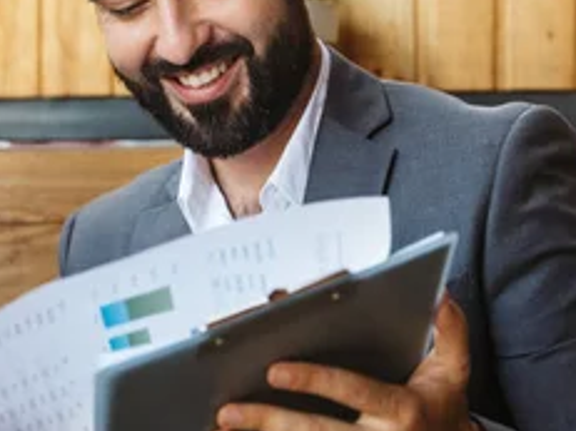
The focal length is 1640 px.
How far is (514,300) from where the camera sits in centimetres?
139

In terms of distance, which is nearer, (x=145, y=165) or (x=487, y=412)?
(x=487, y=412)

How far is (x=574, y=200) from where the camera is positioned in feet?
4.76

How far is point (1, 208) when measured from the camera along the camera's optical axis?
237 centimetres

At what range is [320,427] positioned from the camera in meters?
1.08

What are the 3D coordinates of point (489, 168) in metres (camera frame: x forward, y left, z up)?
(1.43, -0.17, 0.04)

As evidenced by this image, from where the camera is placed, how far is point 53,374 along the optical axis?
1.10 metres

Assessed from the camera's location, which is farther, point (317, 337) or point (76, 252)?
point (76, 252)

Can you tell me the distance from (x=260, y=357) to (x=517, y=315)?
1.36ft

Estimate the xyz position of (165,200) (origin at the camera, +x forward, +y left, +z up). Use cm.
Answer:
(161, 12, 1)

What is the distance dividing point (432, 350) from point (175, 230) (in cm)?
47

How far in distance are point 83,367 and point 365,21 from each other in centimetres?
149

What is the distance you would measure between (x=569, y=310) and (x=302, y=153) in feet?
1.00

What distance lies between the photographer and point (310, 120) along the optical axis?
1553mm

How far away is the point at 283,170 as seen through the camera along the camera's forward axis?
1529 mm

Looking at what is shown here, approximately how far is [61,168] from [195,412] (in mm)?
1328

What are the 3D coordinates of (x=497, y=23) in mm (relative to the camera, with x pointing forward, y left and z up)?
(2470, -314, 288)

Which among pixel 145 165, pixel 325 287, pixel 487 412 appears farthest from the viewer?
pixel 145 165

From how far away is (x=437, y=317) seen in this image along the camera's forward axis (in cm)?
113

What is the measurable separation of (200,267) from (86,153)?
4.33ft

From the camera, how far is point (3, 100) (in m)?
2.63

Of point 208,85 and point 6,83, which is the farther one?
point 6,83

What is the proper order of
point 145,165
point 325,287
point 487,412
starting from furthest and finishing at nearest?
point 145,165 → point 487,412 → point 325,287
